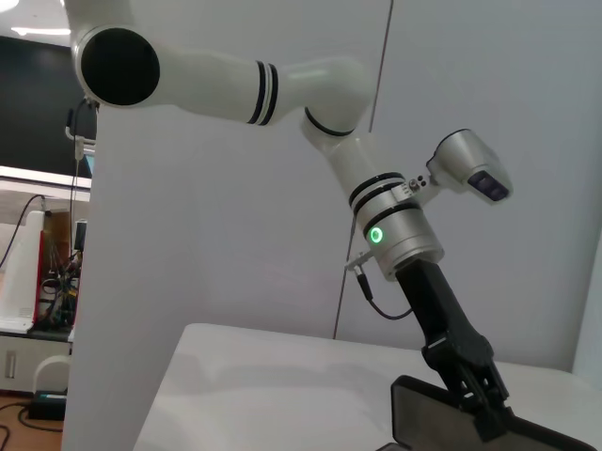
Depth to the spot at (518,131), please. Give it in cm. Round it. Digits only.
85
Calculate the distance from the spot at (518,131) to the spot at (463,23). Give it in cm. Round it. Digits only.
18
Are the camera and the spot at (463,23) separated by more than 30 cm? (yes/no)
Yes.
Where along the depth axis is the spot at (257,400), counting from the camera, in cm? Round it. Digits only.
59
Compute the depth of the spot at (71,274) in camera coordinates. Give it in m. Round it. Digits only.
2.08
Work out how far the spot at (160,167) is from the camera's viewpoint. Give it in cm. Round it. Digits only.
82
